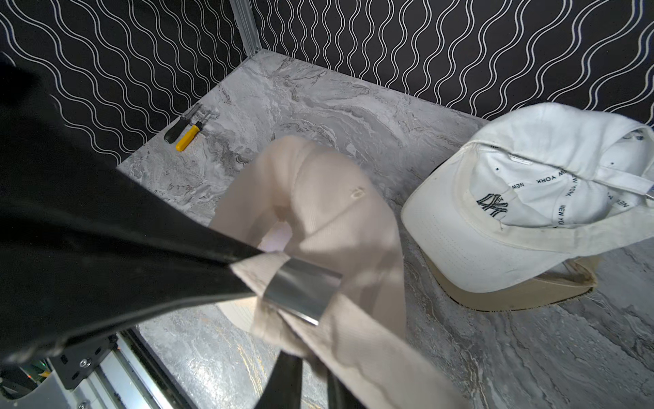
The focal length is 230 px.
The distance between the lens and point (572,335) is 315 millimetres.
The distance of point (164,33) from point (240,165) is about 386 millimetres.
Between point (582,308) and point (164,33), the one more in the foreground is point (582,308).
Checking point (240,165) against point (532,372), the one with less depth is point (532,372).
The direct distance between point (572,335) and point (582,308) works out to 44 millimetres.
